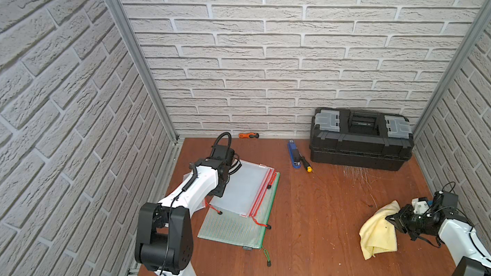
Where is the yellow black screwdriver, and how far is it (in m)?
(308, 168), 1.087 m
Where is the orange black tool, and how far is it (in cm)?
(241, 135), 124.2 cm
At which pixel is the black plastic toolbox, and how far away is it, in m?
(341, 137), 1.000 m
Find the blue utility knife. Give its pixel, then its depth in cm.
(296, 157), 108.6 cm
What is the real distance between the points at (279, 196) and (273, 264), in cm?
27.2
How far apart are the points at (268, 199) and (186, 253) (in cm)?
52.9
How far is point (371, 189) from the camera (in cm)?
105.2
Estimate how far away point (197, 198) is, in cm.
56.9
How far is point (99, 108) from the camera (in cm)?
75.1
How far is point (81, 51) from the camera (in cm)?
67.9
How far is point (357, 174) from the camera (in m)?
1.10
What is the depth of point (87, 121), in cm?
69.9
